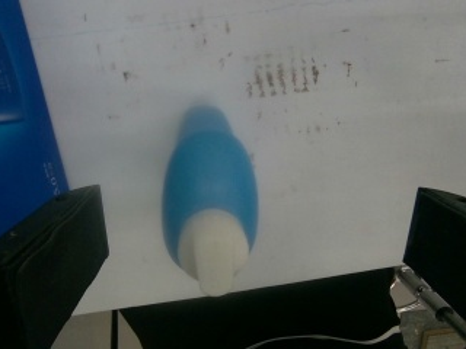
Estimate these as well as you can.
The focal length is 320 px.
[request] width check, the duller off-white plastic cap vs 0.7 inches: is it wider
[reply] Yes.
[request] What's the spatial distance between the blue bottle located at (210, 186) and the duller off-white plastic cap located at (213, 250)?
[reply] 1.3 inches.
